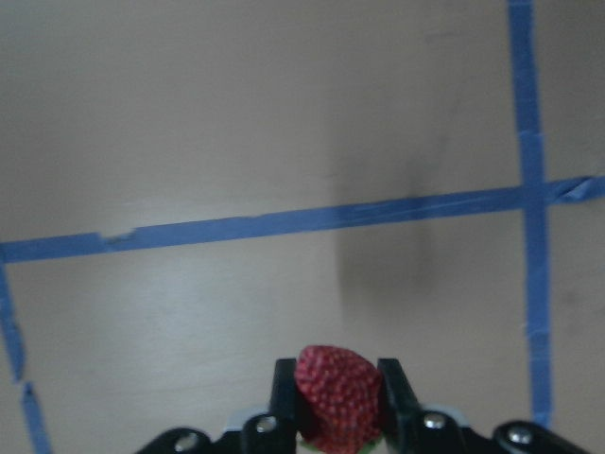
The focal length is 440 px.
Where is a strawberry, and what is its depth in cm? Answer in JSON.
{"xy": [338, 382], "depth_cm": 12.9}
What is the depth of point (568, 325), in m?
0.193
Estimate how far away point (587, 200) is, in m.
0.183
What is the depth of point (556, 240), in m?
0.187
